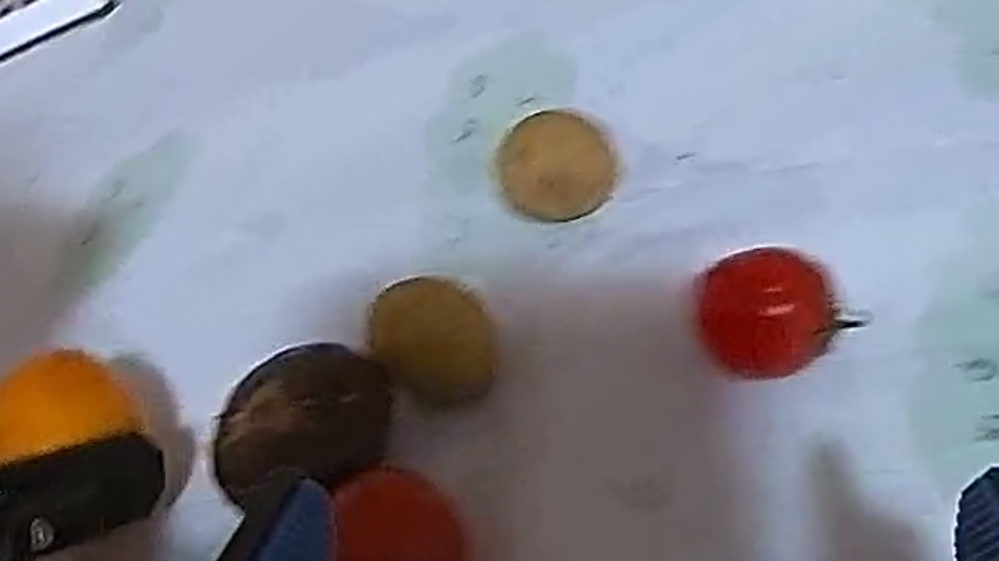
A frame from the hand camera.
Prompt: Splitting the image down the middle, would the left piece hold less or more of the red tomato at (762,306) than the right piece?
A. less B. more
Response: A.

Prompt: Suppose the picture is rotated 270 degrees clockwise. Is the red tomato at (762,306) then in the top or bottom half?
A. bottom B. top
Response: B.

